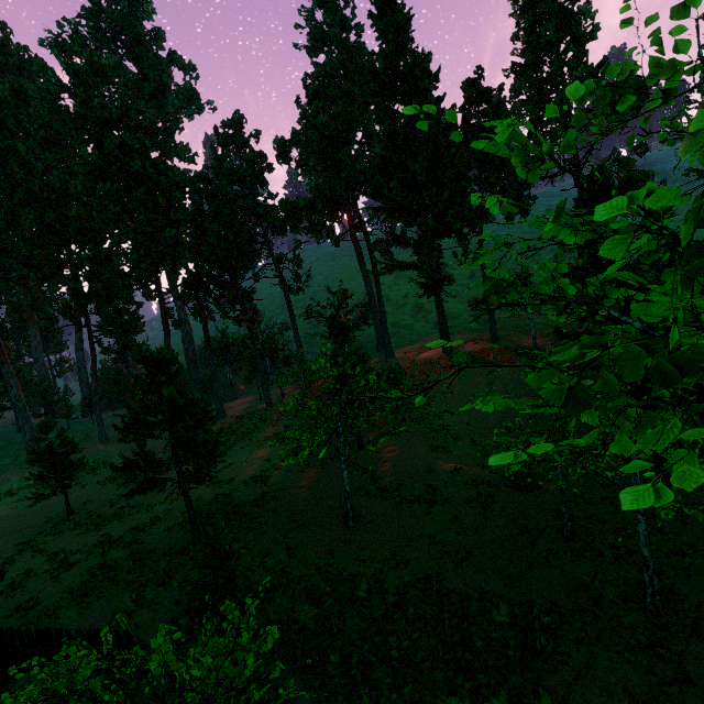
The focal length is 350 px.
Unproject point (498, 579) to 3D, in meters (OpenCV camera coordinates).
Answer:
(4.96, 7.67, 11.89)

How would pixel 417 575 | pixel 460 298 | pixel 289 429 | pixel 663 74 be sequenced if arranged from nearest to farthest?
pixel 663 74 < pixel 417 575 < pixel 289 429 < pixel 460 298

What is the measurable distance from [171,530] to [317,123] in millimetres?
34790

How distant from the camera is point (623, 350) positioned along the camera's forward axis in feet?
9.92

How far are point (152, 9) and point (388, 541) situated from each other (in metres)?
73.6

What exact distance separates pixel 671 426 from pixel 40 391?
54.1 meters

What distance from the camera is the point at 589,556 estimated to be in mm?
12094

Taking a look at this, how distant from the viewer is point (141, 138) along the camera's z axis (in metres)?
29.9

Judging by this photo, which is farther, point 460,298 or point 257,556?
point 460,298

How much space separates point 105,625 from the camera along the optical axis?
12352 millimetres

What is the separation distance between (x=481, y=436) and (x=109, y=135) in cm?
3733

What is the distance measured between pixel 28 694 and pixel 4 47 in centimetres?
7754

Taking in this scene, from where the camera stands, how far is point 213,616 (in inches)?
396

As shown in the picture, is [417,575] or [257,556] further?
[257,556]

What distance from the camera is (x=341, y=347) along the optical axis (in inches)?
872

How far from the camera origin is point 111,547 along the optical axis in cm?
1672

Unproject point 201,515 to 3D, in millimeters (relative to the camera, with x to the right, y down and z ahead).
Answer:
(-7638, 8310, 17906)

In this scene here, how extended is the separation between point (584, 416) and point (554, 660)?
7968 mm

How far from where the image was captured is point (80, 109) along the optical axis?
2891 cm

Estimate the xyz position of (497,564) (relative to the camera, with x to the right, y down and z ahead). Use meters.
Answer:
(5.27, 7.69, 12.72)

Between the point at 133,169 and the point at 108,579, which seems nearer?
the point at 108,579

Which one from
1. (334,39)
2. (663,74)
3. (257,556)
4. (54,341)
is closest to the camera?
(663,74)

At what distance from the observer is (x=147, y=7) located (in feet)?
160
